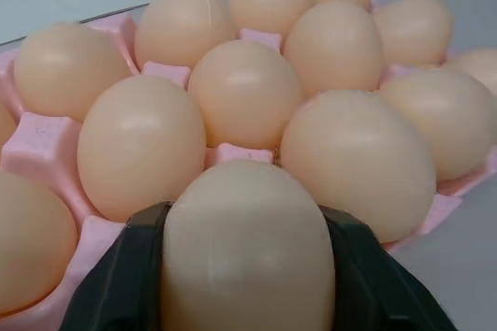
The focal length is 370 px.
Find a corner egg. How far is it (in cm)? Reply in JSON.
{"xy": [142, 137], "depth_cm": 9.9}
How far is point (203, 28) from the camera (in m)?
0.135
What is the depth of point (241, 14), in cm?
16.0
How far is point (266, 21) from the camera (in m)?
0.157
